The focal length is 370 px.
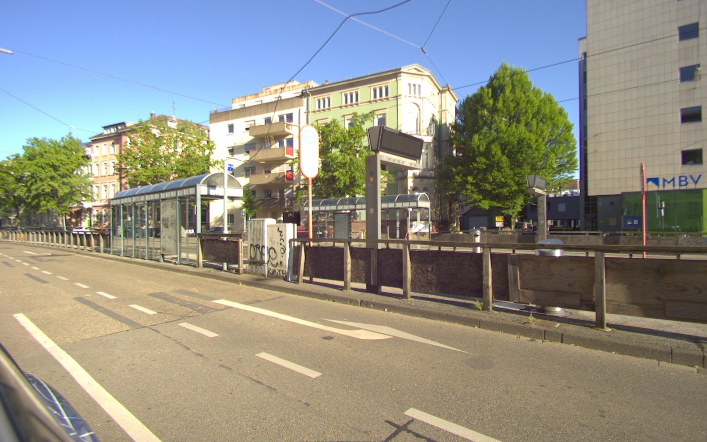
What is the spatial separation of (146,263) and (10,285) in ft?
12.9

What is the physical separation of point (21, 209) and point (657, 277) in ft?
264

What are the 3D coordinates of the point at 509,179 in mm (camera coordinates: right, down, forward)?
(12705, -3055, 28949)

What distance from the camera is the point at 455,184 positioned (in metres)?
29.9

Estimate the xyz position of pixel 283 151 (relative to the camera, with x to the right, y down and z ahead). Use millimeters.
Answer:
(-7069, -7227, 40372)

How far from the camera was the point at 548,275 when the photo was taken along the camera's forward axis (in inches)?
197

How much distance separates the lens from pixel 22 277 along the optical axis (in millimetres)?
10922

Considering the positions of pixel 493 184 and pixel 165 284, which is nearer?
pixel 165 284

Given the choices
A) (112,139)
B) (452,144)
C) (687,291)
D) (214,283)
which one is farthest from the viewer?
(112,139)

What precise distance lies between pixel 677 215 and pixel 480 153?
1421 centimetres

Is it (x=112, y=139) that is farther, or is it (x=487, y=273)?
(x=112, y=139)

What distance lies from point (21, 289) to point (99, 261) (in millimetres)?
7346

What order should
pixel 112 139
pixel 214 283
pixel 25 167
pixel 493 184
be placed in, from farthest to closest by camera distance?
pixel 112 139
pixel 25 167
pixel 493 184
pixel 214 283

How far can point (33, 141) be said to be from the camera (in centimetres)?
5235

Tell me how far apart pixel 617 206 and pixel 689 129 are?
7521mm

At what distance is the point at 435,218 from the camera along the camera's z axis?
115ft

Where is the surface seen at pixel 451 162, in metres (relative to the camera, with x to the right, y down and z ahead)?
(9.18, -4.98, 32.70)

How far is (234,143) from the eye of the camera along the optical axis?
4578 centimetres

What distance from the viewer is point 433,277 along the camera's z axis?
6153 mm

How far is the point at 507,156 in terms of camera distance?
33.1m

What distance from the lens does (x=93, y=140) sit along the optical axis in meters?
59.8

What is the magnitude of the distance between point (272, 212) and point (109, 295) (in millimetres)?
35212

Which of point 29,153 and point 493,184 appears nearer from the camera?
point 493,184
